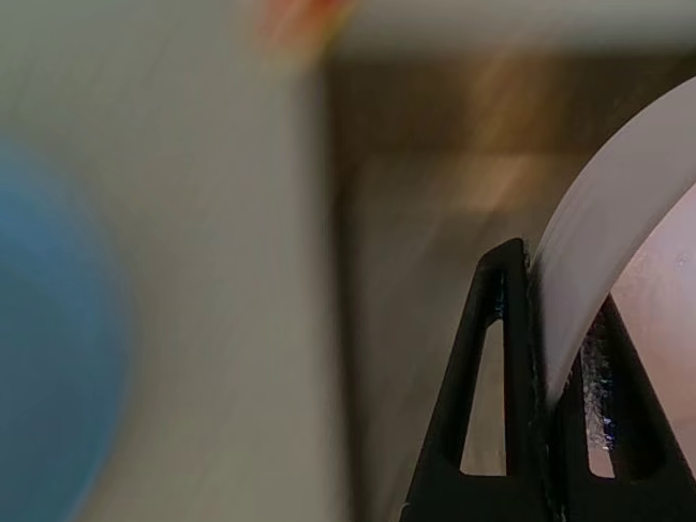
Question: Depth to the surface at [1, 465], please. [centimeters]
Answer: 31.3 cm, roughly.

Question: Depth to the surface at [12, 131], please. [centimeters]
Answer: 34.9 cm, roughly.

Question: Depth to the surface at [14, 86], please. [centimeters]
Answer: 35.5 cm, roughly.

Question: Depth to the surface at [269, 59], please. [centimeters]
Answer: 36.3 cm, roughly.

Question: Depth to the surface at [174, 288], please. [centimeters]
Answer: 33.6 cm, roughly.

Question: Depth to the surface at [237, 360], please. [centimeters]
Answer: 33.3 cm, roughly.

